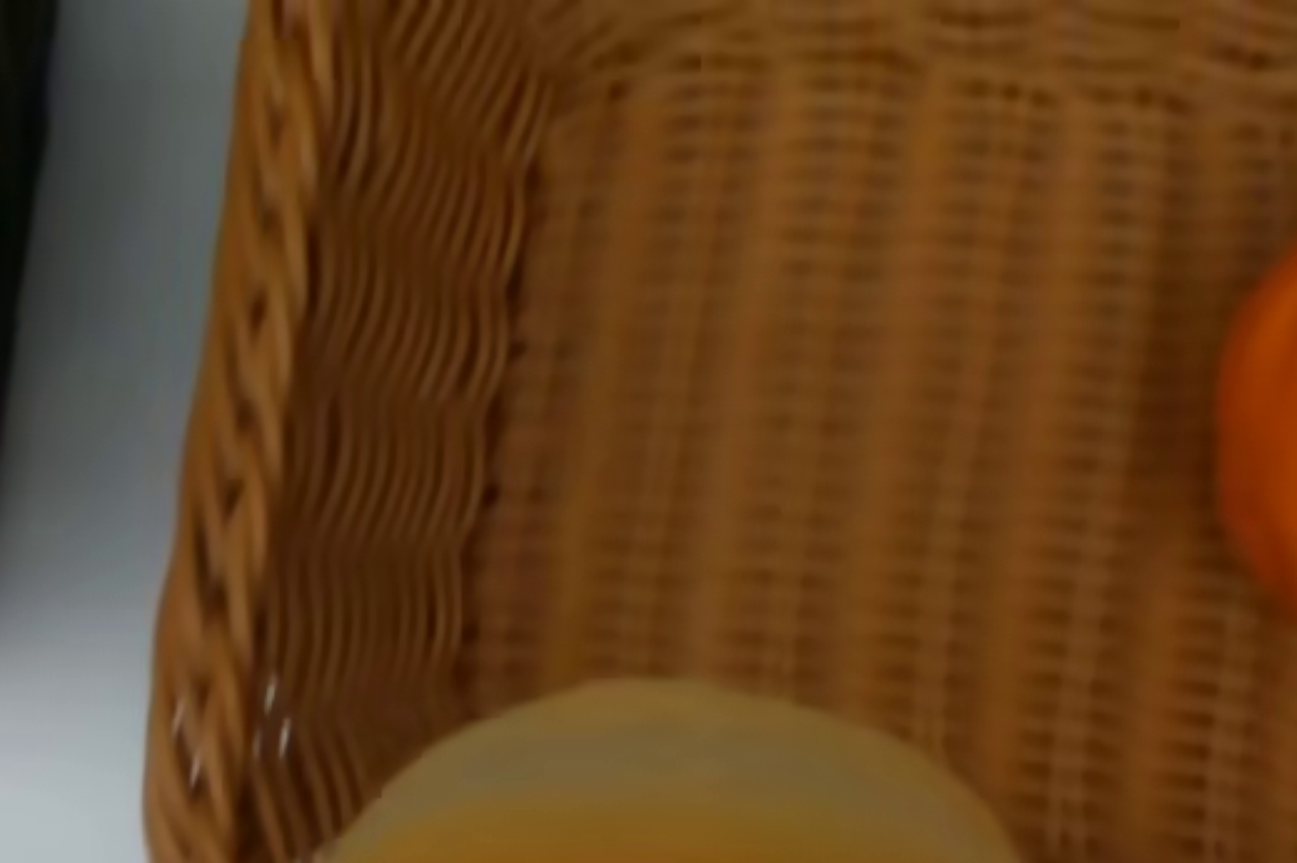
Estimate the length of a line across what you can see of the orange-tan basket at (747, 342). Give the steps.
Physical size ≈ 16.7 cm
Edge pixels: (173, 559), (1228, 559)
Size in pixels = 1228 - 173 = 1055 px
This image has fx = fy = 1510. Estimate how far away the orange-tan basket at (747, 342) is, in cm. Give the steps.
Distance from the camera = focal length × physical size / size in pixels = 1510 × 16.7 / 1055 = 23.9 cm
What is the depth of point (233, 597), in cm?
20.2
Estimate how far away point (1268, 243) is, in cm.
25.2
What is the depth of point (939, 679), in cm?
25.4
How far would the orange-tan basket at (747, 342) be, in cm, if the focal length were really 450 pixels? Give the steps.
Distance from the camera = focal length × physical size / size in pixels = 450 × 16.7 / 1055 = 7.1 cm
